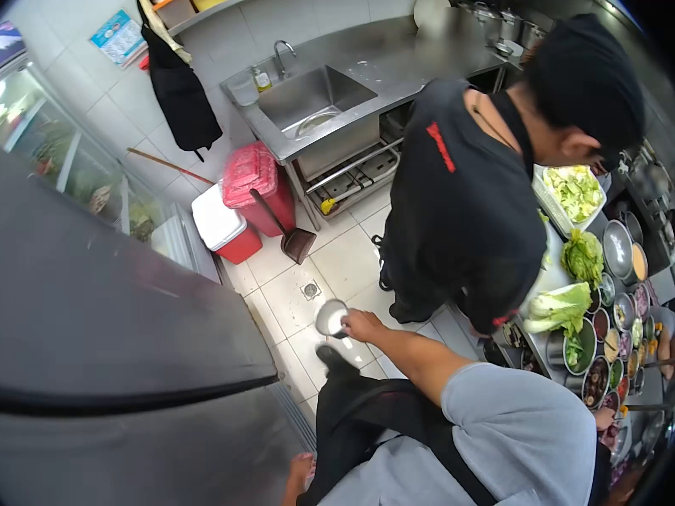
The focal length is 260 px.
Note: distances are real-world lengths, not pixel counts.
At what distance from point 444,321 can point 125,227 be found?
1.725m

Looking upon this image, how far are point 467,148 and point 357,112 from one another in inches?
35.88

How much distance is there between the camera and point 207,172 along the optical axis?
143.1 cm

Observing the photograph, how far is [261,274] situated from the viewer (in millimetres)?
1678

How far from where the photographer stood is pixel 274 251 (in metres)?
1.719

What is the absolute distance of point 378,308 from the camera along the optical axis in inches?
59.54

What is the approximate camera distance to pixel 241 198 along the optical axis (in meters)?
1.220

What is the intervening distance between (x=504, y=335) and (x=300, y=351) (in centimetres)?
109.2

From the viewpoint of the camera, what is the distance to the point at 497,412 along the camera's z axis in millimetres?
195

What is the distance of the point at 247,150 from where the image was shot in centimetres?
131.9

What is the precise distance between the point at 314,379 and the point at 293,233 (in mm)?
954

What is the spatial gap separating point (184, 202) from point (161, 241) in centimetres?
43.3

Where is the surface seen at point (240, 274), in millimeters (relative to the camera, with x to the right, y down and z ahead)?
(-664, 147, 1691)

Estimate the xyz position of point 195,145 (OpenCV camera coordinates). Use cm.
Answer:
(-73.6, -57.8, 113.8)

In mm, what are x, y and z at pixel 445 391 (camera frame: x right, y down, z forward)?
(149, 184, 293)

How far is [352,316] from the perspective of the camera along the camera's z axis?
716 mm

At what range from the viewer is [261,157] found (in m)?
1.291

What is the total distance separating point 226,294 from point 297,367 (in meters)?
0.577
